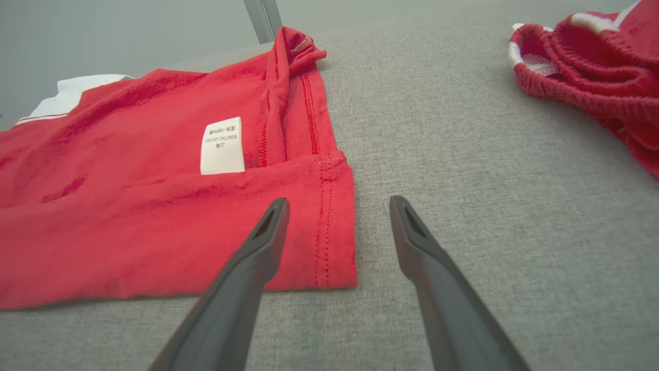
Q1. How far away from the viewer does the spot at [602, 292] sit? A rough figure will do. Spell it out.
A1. Ninety-seven millimetres

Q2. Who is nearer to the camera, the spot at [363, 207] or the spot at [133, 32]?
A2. The spot at [363, 207]

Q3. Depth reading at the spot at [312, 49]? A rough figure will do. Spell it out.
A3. Two hundred thirty-nine millimetres

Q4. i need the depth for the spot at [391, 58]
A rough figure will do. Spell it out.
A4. Two hundred thirty-five millimetres

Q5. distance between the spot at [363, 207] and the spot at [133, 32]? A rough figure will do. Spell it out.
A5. Eight hundred nineteen millimetres

